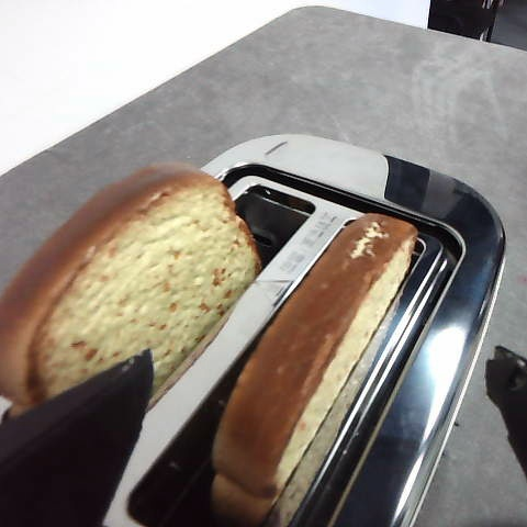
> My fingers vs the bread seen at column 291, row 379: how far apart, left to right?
left 0.8cm
